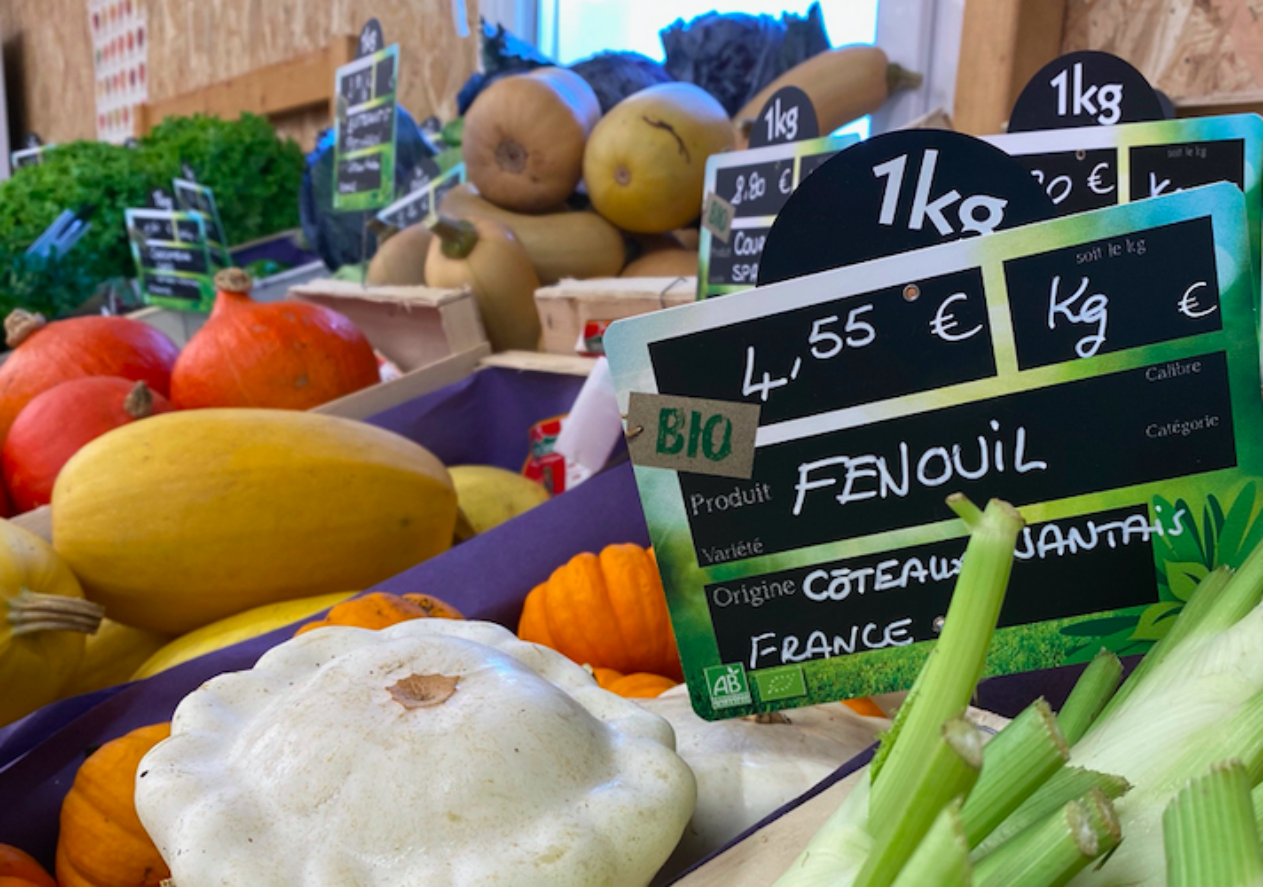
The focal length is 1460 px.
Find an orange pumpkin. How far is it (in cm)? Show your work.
Position in the image: (270, 353)
Edges: (180, 353), (376, 359)
Apparent size = sqrt((376 - 180)^2 + (359 - 353)^2) = 196 px
True size: about 15.7 cm
Depth = focal length * true size / apparent size = 1460 * 15.7 / 196 = 116.9 cm
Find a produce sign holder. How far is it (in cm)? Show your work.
Position in the image: (366, 130)
Edges: (359, 208), (362, 36)
Apparent size = sqrt((362 - 359)^2 + (208 - 36)^2) = 172 px
True size: about 18.3 cm
Depth = focal length * true size / apparent size = 1460 * 18.3 / 172 = 155.3 cm
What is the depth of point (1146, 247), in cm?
63.5
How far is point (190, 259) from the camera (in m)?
1.682
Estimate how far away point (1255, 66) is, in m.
1.137
